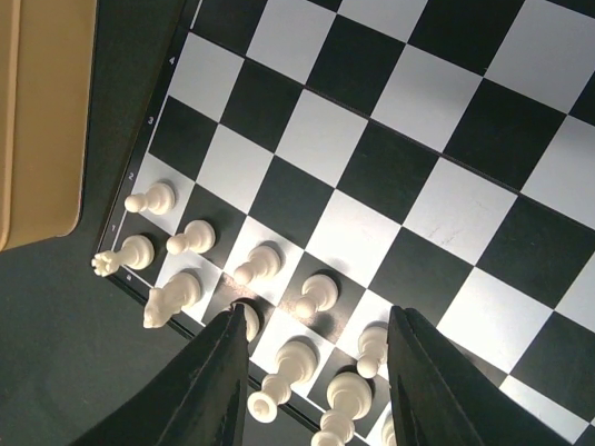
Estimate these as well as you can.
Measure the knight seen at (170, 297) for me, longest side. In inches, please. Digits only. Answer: 1.2
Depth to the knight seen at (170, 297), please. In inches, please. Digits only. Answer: 7.9
